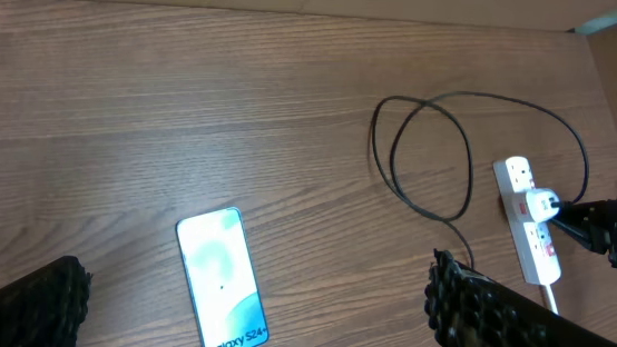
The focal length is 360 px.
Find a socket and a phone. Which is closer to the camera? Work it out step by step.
Socket: pixel (531, 239), depth ≈ 58.0 cm
Phone: pixel (212, 235), depth ≈ 41.4 cm
Compare the depths: 41.4 < 58.0
Closer: phone
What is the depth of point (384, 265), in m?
0.500
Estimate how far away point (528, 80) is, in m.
0.708
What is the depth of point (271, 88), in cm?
49.4
